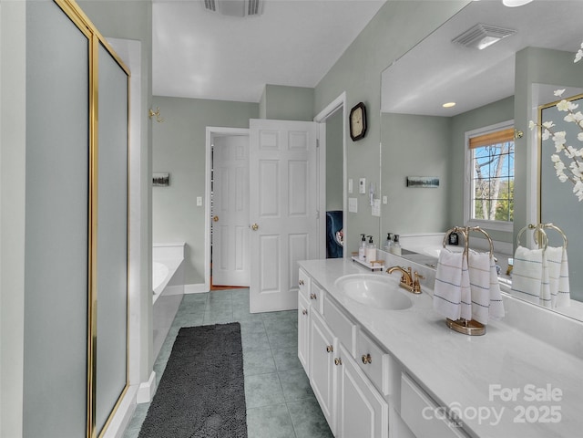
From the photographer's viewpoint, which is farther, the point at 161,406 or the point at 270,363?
the point at 270,363

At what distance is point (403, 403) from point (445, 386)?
7.6 inches

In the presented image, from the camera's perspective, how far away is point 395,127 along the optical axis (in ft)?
5.75

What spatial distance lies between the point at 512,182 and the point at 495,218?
155mm

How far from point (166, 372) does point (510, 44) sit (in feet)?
8.56

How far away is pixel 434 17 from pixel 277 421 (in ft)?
7.44

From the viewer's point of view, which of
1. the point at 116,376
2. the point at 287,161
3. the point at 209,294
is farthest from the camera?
the point at 209,294

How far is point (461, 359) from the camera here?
812 millimetres

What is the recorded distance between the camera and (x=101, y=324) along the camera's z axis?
135 cm

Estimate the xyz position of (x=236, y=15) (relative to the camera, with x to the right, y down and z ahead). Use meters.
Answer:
(-0.38, -1.38, 1.99)

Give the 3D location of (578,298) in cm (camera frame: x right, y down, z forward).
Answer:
(88, 24, 89)

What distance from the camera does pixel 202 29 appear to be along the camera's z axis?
2189 millimetres

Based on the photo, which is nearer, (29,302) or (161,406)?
(29,302)

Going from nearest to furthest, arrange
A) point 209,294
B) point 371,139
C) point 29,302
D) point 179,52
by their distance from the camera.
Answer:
1. point 29,302
2. point 371,139
3. point 179,52
4. point 209,294

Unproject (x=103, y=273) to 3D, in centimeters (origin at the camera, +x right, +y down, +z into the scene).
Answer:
(-88, 25, 136)

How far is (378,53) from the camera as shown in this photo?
1.95 m

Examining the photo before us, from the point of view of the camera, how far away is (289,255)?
322 cm

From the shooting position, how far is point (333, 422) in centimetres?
135

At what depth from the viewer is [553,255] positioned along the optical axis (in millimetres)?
948

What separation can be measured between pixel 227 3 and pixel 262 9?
234 millimetres

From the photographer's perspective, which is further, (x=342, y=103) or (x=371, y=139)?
(x=342, y=103)

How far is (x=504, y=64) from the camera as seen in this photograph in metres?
1.11

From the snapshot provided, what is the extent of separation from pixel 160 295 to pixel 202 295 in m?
1.49
